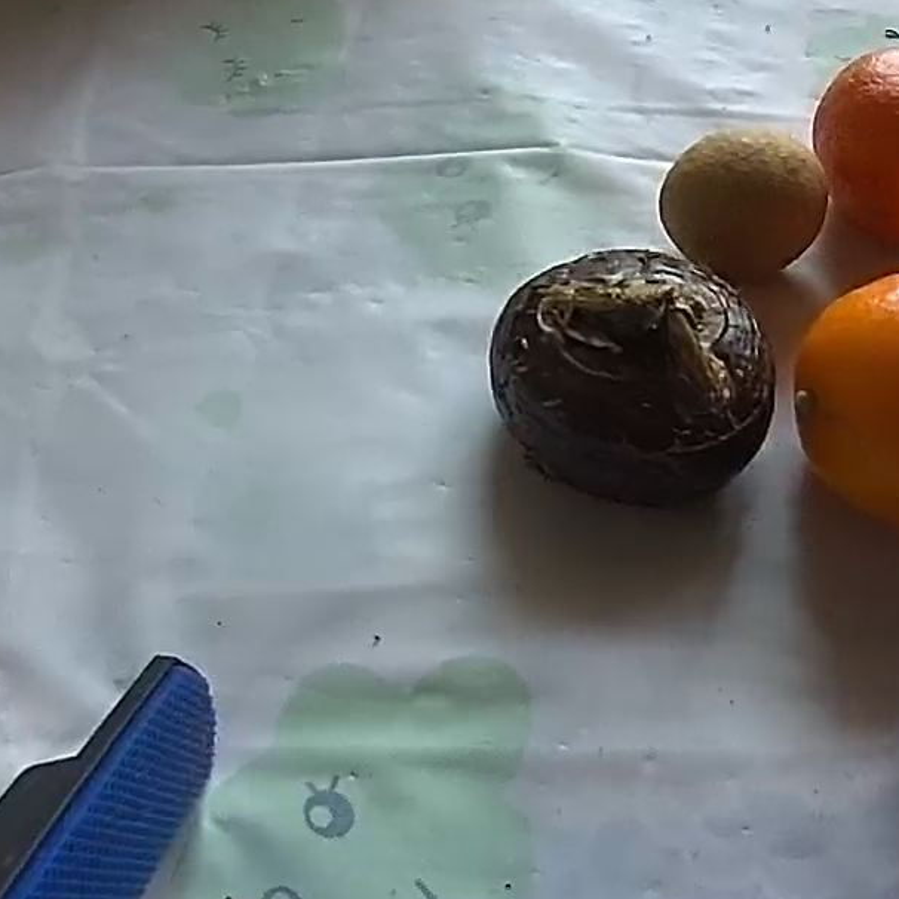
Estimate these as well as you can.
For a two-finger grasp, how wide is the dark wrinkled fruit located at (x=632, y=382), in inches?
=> 1.5 inches.
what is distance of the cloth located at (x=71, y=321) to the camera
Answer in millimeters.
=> 150 millimeters.
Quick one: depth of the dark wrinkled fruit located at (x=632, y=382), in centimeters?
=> 11.8 centimeters.
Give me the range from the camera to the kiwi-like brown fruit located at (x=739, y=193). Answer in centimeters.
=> 14.4 centimeters.
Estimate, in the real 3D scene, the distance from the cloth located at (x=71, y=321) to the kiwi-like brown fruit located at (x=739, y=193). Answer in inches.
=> 4.8 inches.
